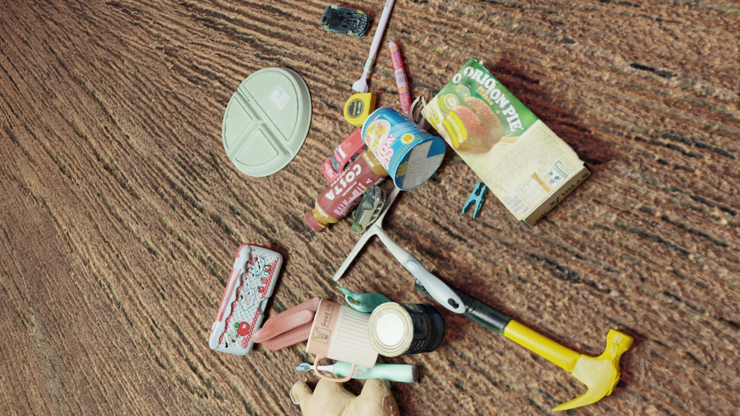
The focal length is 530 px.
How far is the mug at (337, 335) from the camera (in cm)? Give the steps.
Edge pixels: (336, 303), (336, 382)
True size ≈ 12.1 cm
Size in the image = 382 − 303 = 79 px
Depth = focal length × true size / size in the image = 530 × 12.1 / 79 = 81.2 cm
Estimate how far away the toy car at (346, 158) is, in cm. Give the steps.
Edge pixels: (361, 136), (323, 175)
True size ≈ 9.4 cm
Size in the image = √((361 − 323)² + (175 − 136)²) = 54 px
Depth = focal length × true size / size in the image = 530 × 9.4 / 54 = 92.3 cm
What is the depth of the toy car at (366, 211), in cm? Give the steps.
Edge pixels: (379, 187), (354, 232)
True size ≈ 8.5 cm
Size in the image = √((379 − 354)² + (232 − 187)²) = 51 px
Depth = focal length × true size / size in the image = 530 × 8.5 / 51 = 88.3 cm
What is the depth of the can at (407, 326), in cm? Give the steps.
Edge pixels: (368, 329), (446, 329)
True size ≈ 11.3 cm
Size in the image = 446 − 368 = 78 px
Depth = focal length × true size / size in the image = 530 × 11.3 / 78 = 76.8 cm
